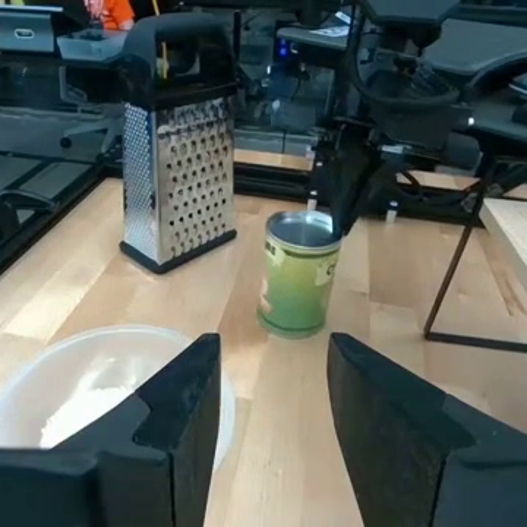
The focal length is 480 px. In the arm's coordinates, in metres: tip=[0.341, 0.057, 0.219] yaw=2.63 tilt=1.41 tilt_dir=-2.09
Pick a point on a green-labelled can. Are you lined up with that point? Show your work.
Green-labelled can: at (297, 274)
Spot straight below the gripper: below the picture
Offset right in the picture ≈ 0.054 m
Offset up in the picture ≈ 0.256 m
Picture right, in the arm's axes = (cos(yaw), sin(yaw)) = (cos(2.63), sin(2.63)) = (-0.872, 0.490)
Picture up, in the arm's axes = (-sin(yaw), cos(yaw)) = (-0.490, -0.872)
Move = offset right * picture right + offset up * picture up = 0.054 * (-0.872, 0.490) + 0.256 * (-0.490, -0.872) = (-0.173, -0.197) m
Goal = tip + move = (0.341, 0.057) + (-0.173, -0.197) = (0.168, -0.140) m
Distance to move = sqrt((-0.173)^2 + (-0.197)^2) = 0.262 m
Lined up (within 0.02 m)? 0.262 >= 0.02, so no
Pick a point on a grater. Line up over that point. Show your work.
Grater: at (177, 150)
Spot straight below the gripper: below the picture
Offset right in the picture ≈ -0.058 m
Offset up in the picture ≈ 0.378 m
Picture right, in the arm's axes = (cos(yaw), sin(yaw)) = (cos(2.63), sin(2.63)) = (-0.872, 0.490)
Picture up, in the arm's axes = (-sin(yaw), cos(yaw)) = (-0.490, -0.872)
Move = offset right * picture right + offset up * picture up = -0.058 * (-0.872, 0.490) + 0.378 * (-0.490, -0.872) = (-0.135, -0.358) m
Goal = tip + move = (0.341, 0.057) + (-0.135, -0.358) = (0.206, -0.301) m
Distance to move = sqrt((-0.135)^2 + (-0.358)^2) = 0.383 m
Already lined up (within 0.02 m)? 0.383 >= 0.02, so no
